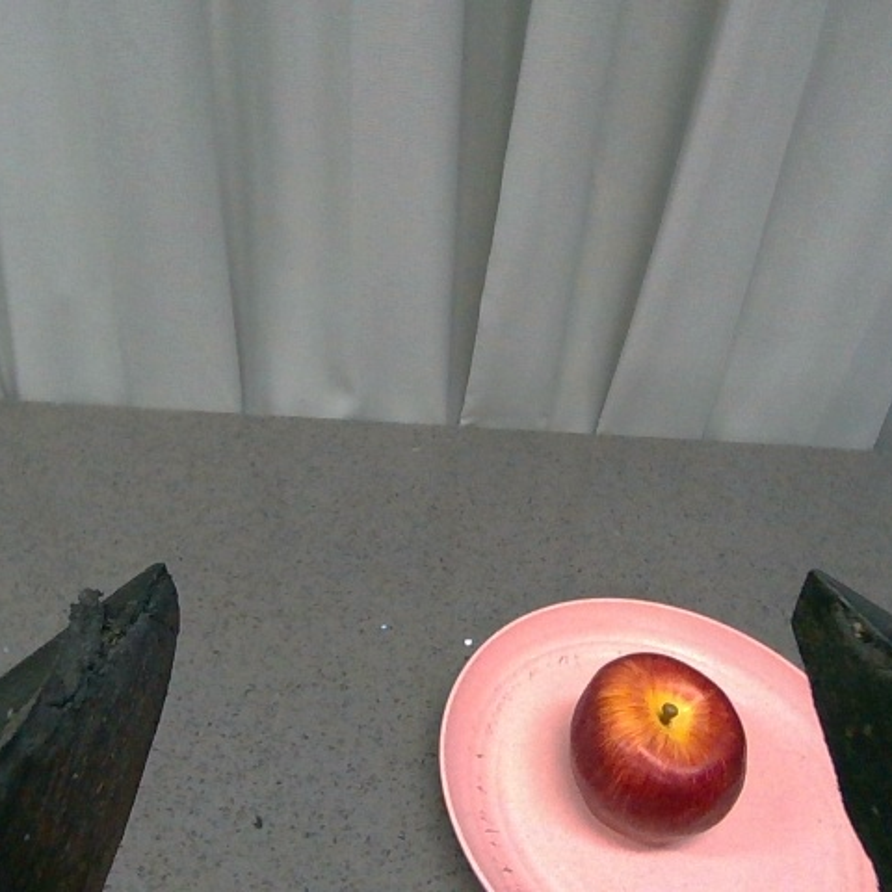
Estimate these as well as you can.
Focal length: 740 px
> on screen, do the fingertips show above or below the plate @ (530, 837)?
The fingertips appear above the plate @ (530, 837) in the frame.
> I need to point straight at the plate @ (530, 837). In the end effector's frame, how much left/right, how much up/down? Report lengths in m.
Go 0.048 metres to the right and 0.271 metres down.
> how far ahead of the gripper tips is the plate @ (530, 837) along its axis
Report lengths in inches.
5.5 inches along the approach axis.
